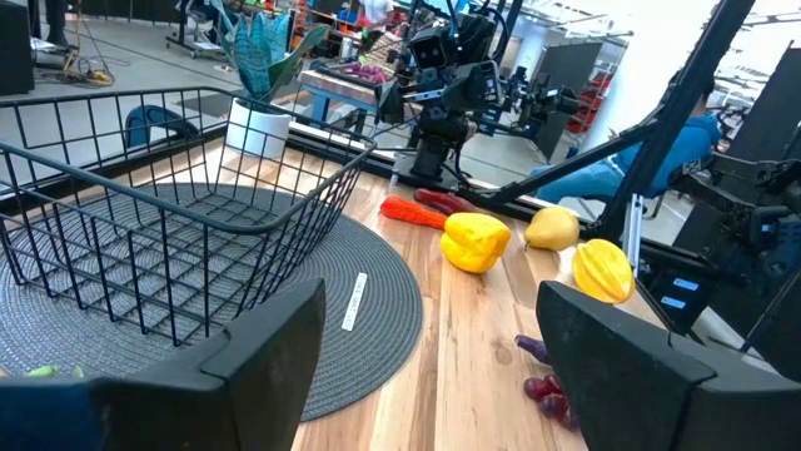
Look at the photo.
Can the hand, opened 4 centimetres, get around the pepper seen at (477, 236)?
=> No.
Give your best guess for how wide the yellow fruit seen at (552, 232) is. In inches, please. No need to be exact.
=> 3 inches.
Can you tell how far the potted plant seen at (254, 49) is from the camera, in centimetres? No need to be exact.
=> 59 centimetres.
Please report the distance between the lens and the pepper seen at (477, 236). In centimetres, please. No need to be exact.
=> 49 centimetres.
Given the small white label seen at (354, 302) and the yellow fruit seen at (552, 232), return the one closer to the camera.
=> The small white label.
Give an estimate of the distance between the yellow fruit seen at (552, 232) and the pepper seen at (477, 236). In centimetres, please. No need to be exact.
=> 20 centimetres.
